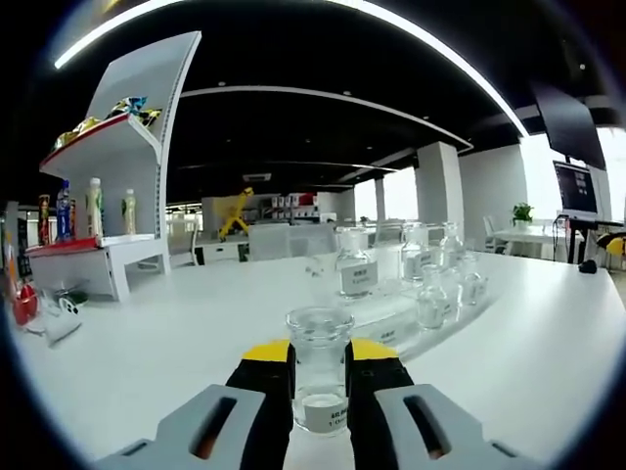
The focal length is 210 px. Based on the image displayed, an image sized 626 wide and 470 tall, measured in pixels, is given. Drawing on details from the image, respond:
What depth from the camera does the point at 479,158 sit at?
362.7cm

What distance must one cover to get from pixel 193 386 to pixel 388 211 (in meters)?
5.490

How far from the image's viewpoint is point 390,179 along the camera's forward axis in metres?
5.124

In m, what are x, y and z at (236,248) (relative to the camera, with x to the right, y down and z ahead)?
(-0.914, 0.111, 2.150)

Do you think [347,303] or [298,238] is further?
[298,238]

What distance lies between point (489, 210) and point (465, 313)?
5.070m

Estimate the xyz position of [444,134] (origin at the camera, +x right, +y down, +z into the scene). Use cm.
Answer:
(263.4, -217.1, 335.9)

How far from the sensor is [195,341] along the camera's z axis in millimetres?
243

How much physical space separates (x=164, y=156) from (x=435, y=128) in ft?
13.741

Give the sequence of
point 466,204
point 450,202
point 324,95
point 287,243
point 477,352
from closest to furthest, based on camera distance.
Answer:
1. point 477,352
2. point 287,243
3. point 324,95
4. point 450,202
5. point 466,204

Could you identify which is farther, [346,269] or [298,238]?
[298,238]

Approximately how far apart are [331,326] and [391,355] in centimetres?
3.3

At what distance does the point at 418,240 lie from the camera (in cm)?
29.8

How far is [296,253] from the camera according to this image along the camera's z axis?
41.58 inches

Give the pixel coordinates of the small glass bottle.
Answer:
[319,367]

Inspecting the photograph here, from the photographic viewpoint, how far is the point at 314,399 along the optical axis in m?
0.089

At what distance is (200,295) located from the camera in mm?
450

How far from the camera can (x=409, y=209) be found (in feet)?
15.772
